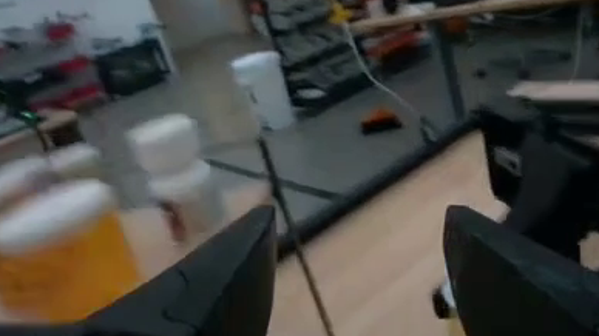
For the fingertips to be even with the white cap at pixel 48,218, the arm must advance 6.2 cm.
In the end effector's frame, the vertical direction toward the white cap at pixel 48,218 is down.
